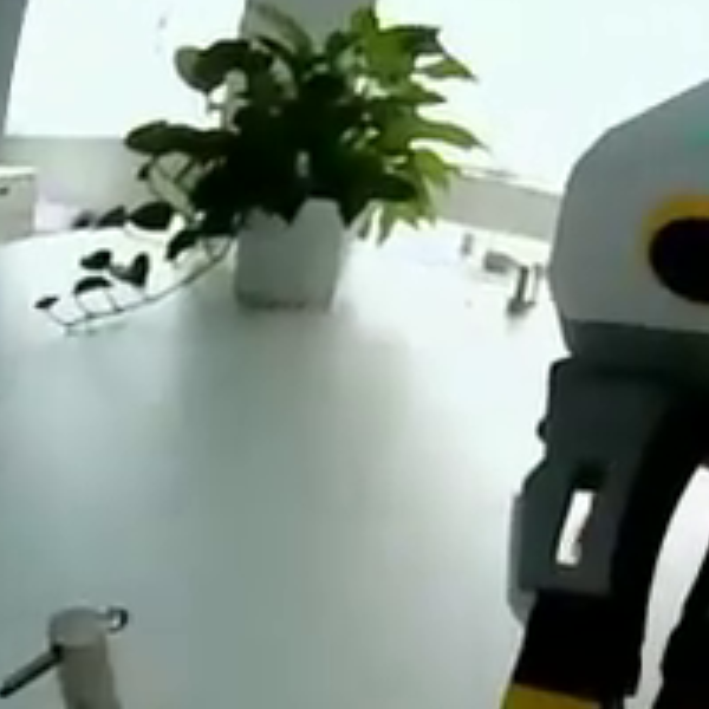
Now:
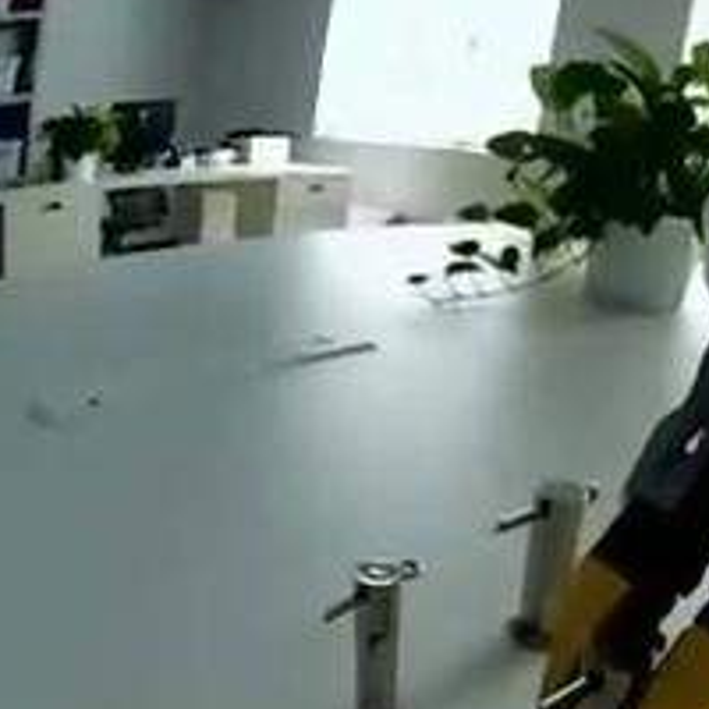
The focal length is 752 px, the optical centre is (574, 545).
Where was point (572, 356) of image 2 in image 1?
[200, 375]
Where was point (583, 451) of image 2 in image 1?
[186, 504]
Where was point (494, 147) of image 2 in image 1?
[132, 141]
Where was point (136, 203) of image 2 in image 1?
out of view
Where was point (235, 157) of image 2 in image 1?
out of view
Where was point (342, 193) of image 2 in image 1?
[28, 194]
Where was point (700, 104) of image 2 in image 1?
[357, 73]
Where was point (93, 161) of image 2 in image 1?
out of view
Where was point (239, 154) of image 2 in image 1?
out of view
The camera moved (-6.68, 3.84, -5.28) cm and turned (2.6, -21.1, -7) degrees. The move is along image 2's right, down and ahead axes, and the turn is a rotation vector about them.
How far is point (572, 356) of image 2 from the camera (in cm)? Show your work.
Same point in image 1: (200, 375)
Lens distortion: too large to triangulate
Depth by eye ≈ 67.4 cm
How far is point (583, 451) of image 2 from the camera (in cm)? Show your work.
Same point in image 1: (186, 504)
Lens distortion: too large to triangulate
Depth by eye ≈ 47.8 cm
